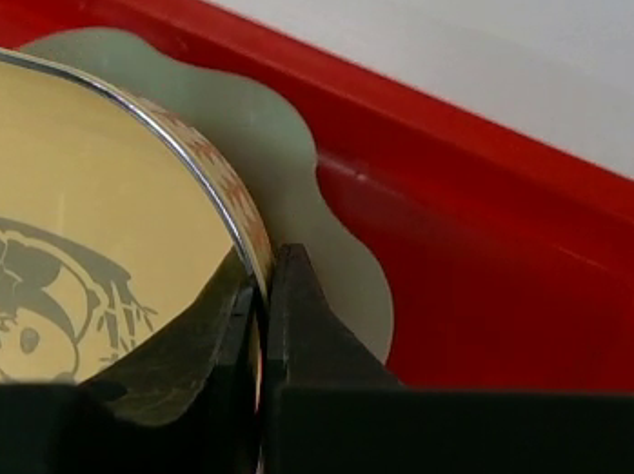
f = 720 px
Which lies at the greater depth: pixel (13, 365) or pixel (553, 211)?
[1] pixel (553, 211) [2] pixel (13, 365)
1
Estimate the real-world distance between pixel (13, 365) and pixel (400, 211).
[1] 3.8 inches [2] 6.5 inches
2
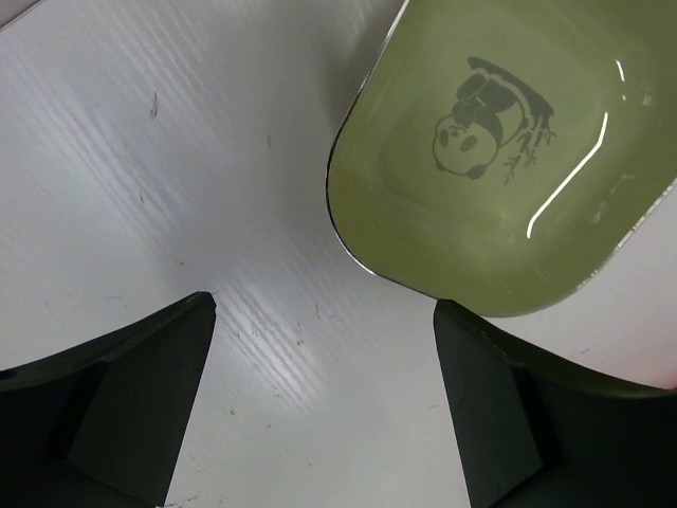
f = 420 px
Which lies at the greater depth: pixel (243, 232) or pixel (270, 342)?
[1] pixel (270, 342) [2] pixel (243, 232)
1
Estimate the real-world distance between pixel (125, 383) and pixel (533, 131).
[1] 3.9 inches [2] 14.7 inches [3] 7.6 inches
3
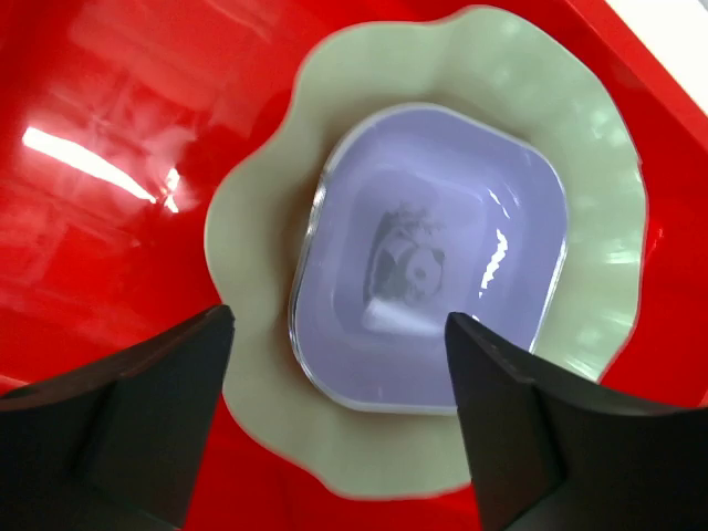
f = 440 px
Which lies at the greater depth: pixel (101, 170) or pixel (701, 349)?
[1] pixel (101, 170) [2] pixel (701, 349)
2
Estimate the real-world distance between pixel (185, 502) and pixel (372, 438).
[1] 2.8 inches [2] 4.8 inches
2
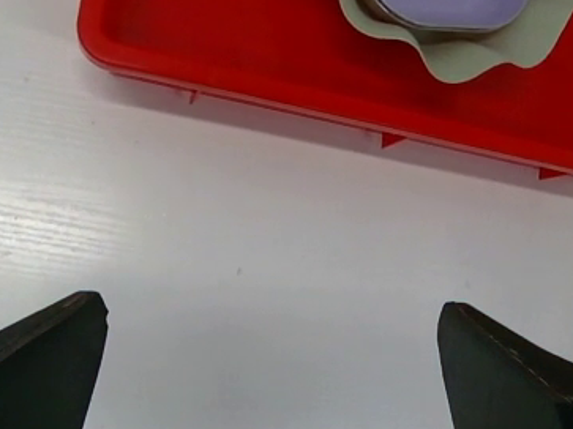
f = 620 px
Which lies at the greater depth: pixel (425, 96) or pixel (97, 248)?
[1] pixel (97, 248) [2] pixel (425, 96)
2
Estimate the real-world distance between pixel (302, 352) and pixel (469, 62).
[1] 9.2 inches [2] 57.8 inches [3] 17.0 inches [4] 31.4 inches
1
